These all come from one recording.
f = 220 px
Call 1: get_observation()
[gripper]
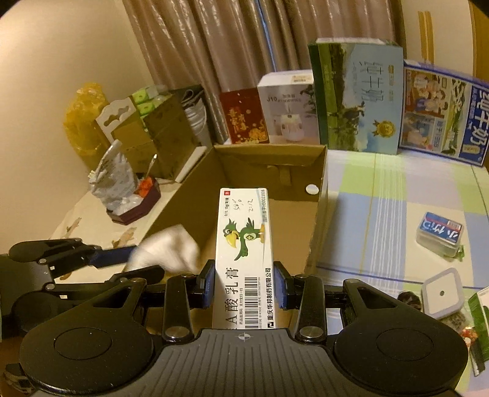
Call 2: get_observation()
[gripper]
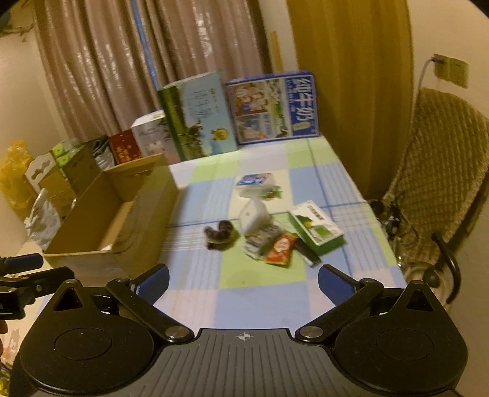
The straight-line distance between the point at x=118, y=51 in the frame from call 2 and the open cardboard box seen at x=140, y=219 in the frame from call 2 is 161.5 centimetres.
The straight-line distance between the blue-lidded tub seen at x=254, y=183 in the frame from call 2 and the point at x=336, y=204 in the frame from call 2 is 19.1 centimetres.
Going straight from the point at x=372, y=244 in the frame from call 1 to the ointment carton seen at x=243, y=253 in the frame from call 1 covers 29.9 centimetres.
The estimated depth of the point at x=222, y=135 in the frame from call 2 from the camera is 72.2 centimetres.
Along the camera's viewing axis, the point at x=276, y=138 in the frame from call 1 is 57.4 centimetres out.
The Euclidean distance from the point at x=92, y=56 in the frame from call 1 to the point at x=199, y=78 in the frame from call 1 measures 87.7 centimetres.
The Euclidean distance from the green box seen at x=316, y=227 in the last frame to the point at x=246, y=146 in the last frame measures 46.4 centimetres.
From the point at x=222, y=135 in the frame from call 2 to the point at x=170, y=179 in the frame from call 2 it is 24.8 centimetres.
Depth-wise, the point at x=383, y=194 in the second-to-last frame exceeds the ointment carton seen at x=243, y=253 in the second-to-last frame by 26.4 centimetres.
